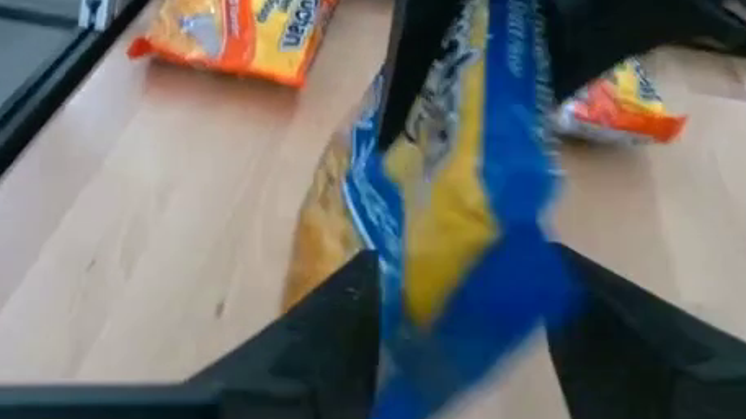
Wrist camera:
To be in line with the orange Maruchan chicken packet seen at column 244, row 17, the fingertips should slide 11.6 cm to the left.
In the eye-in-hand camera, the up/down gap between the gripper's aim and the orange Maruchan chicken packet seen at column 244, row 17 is 3.9 cm up.
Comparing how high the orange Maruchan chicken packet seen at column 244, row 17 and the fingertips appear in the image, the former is higher.
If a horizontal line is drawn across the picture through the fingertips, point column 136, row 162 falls above it.
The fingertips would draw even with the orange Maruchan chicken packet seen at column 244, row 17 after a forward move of 26.6 cm.
